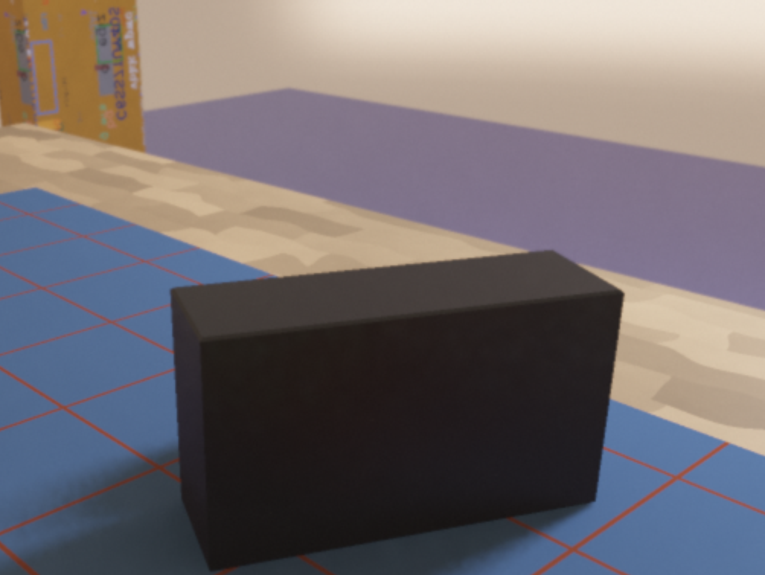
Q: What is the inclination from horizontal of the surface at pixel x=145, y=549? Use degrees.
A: 0°
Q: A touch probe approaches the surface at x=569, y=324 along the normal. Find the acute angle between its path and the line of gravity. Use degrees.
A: 90°
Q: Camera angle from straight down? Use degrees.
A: 70°
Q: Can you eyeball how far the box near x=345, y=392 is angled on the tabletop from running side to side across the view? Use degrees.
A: 21°
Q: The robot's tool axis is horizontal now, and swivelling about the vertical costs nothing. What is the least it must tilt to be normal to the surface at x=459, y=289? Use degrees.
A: 90°
